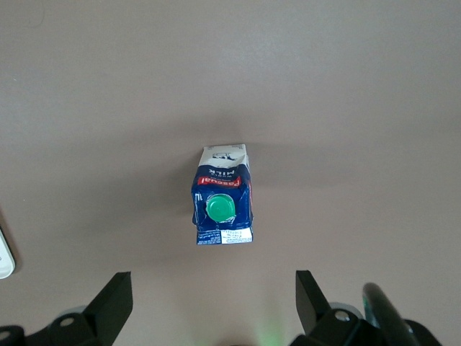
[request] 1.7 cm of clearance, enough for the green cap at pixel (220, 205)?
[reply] No
